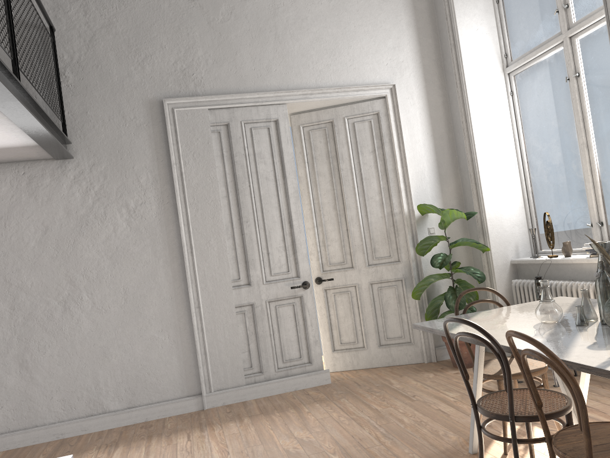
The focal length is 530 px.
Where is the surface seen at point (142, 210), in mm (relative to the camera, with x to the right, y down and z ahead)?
(-1510, -217, 4914)

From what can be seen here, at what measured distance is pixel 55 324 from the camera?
4.68 m

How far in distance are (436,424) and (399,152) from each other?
2.87 m

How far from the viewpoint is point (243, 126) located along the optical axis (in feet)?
17.1

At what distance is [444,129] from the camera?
18.7 feet

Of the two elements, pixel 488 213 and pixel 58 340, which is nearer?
pixel 58 340

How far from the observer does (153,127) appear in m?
4.98

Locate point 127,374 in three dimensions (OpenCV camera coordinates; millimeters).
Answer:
(-1613, 1280, 4791)

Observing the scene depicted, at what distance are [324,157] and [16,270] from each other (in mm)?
3151

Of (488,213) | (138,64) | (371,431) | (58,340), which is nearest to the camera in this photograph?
(371,431)

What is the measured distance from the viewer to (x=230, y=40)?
17.1 ft

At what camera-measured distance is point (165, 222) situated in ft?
16.3

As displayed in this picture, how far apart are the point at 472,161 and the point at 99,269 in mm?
3789

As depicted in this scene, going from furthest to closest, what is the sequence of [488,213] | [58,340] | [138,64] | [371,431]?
[488,213], [138,64], [58,340], [371,431]

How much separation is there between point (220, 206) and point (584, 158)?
130 inches

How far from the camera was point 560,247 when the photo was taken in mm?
5084

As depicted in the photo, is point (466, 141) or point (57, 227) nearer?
point (57, 227)

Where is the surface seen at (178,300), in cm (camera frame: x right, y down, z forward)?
(-118, 62, 494)

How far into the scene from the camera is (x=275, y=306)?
5185 mm

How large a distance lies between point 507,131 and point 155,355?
413 cm

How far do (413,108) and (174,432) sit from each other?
392 cm

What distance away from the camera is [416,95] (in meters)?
5.64
